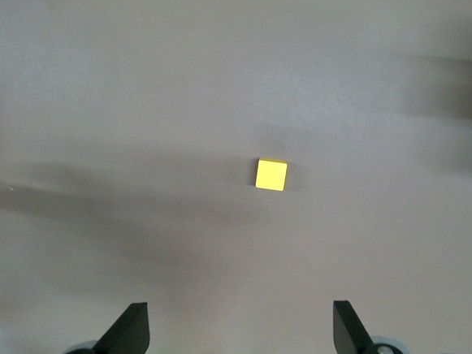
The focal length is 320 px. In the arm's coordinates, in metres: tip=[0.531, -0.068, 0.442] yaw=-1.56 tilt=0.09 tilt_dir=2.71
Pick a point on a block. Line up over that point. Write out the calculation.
Block: pixel (270, 174)
Going straight down, the gripper lands at: (262, 182)
Gap right in the picture ~ 0.015 m
Gap up in the picture ~ 0.015 m
Picture right, in the arm's axes = (cos(yaw), sin(yaw)) = (cos(-1.56), sin(-1.56)) = (0.011, -1.000)
Picture up, in the arm's axes = (-sin(yaw), cos(yaw)) = (1.000, 0.011)
Move = gap right * picture right + gap up * picture up = 0.015 * (0.011, -1.000) + 0.015 * (1.000, 0.011) = (0.015, -0.015) m
Goal = tip + move = (0.531, -0.068) + (0.015, -0.015) = (0.546, -0.083) m
Distance to move = sqrt(0.015**2 + (-0.015)**2) = 0.021 m
Lined up before the move (within 0.02 m)? 0.021 >= 0.02, so no
